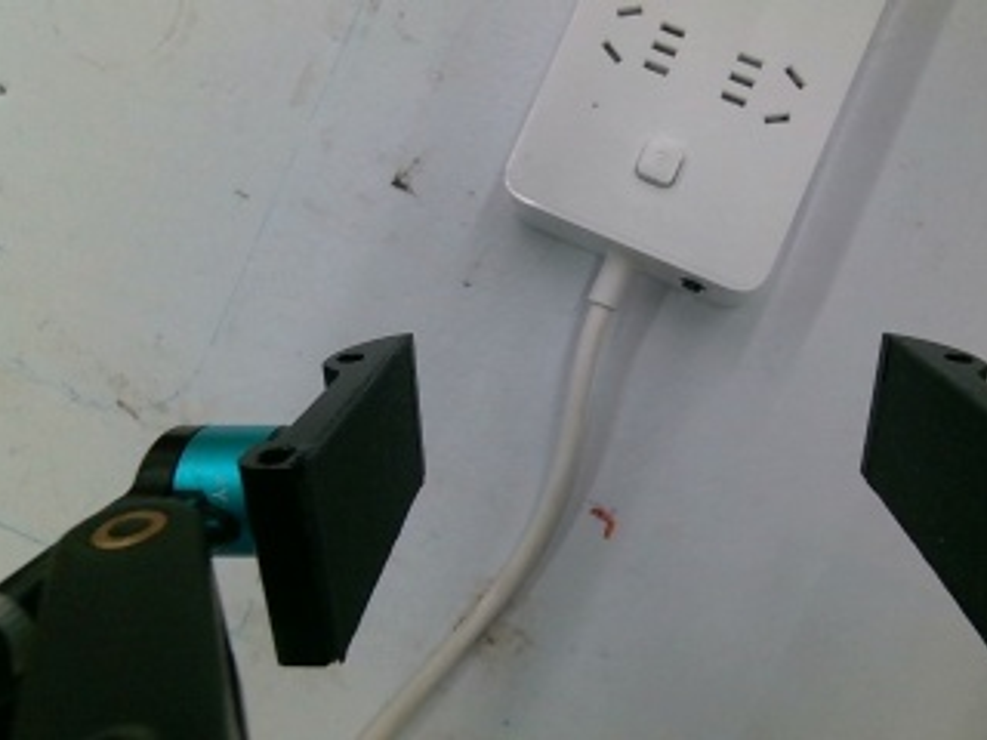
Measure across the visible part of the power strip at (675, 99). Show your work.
Actual span: about 8.5 cm
Edge pixels: (559, 50), (817, 159)
Span in the image = sqrt((817 - 559)^2 + (159 - 50)^2) = 280 px
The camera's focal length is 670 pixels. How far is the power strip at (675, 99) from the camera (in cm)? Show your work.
Depth = focal length * actual span / span in the image = 670 * 8.5 / 280 = 20.3 cm
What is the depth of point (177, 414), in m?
0.23
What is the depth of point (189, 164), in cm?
23.8
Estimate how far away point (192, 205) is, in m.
0.24
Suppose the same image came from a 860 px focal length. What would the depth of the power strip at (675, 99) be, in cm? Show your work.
Depth = focal length * actual span / span in the image = 860 * 8.5 / 280 = 26.1 cm
